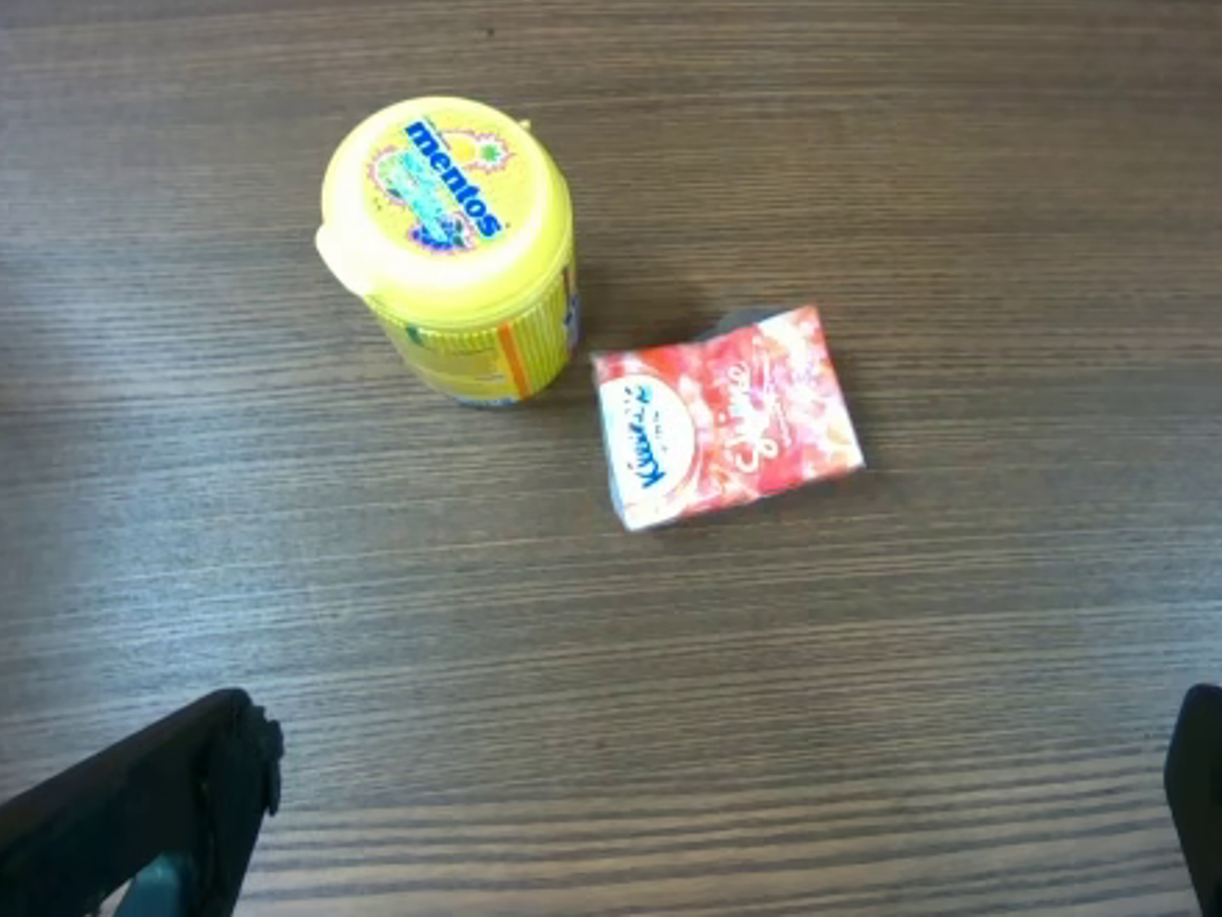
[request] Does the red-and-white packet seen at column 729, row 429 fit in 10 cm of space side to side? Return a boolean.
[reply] true
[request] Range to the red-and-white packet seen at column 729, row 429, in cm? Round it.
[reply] 26 cm
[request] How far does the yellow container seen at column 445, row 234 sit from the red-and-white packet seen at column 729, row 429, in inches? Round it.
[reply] 4 in
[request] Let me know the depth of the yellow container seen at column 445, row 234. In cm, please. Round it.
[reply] 20 cm
